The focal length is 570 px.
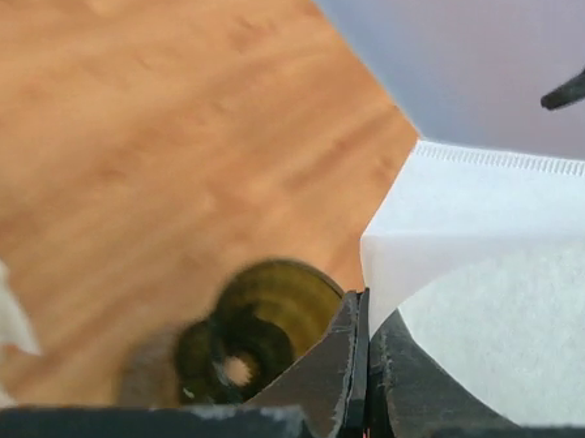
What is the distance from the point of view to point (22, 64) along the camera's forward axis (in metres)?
0.524

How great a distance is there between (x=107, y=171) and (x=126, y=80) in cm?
10.5

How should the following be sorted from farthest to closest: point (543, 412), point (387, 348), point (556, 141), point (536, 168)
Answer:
1. point (556, 141)
2. point (536, 168)
3. point (543, 412)
4. point (387, 348)

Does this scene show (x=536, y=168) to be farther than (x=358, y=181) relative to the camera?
No

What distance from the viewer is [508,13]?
2.332ft

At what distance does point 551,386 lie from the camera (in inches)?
5.60

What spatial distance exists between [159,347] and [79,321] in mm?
64

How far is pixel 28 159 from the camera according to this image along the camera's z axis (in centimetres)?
48.9

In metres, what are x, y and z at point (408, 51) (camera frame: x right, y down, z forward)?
(0.171, -0.246, 0.818)

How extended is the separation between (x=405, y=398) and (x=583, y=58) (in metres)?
0.737

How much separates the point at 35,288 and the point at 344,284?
291 mm

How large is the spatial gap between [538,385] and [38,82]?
0.501 m

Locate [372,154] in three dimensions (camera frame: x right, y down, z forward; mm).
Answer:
(105, -82, 720)

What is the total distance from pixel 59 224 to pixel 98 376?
4.91 inches

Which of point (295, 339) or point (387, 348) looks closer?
point (387, 348)

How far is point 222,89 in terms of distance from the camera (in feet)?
2.073

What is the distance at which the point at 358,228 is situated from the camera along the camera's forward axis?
2.129 ft

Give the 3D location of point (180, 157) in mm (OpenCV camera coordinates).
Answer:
(-104, -59, 566)

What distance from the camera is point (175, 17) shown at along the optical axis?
0.642 metres

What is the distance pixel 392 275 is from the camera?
0.153m

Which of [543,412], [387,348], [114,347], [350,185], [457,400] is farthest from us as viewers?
[350,185]

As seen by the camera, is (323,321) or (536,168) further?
(323,321)

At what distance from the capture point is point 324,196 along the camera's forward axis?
0.644 metres
